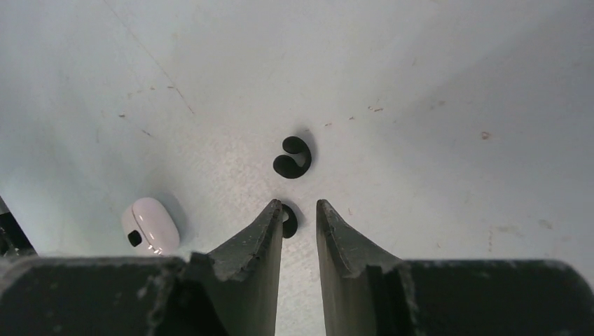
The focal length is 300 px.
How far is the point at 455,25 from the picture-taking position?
15.1cm

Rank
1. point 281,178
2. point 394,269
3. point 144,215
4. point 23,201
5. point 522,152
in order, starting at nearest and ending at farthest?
point 394,269, point 522,152, point 281,178, point 144,215, point 23,201

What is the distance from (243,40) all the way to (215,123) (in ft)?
0.201

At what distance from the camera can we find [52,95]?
0.948 feet

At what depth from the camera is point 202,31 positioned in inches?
8.24

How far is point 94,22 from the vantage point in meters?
0.247

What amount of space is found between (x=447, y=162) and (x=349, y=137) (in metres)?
0.056

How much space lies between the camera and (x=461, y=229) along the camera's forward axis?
0.560 feet

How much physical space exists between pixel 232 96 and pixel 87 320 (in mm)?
193

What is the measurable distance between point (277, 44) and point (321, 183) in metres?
0.093

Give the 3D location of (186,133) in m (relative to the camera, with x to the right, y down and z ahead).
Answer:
(-0.088, -0.027, 0.234)

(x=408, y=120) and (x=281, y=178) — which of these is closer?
(x=408, y=120)

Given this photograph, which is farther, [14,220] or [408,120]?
[14,220]

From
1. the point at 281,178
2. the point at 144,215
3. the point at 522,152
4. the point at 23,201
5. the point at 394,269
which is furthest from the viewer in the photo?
the point at 23,201

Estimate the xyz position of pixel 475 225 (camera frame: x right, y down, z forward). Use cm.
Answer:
(9.8, 3.2, 16.7)

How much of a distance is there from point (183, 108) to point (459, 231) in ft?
0.676

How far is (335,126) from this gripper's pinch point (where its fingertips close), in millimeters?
62

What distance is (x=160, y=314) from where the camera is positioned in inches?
1.35

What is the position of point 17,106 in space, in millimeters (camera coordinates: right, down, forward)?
(-299, -65, 316)

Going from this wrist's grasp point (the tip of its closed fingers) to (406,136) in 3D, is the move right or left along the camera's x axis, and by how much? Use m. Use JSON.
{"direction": "right", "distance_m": 0.062}

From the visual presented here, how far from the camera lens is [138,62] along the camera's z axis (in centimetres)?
23.8

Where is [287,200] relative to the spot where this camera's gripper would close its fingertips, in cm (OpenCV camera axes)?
(-0.8, 0.5, 6.2)

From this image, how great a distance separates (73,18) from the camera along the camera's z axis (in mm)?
256

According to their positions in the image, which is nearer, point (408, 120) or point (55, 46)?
point (408, 120)

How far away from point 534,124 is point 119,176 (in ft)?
1.018

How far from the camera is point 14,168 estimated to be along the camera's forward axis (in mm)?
343

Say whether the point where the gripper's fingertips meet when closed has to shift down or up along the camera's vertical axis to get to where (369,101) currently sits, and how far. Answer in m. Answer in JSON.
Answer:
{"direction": "up", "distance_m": 0.057}
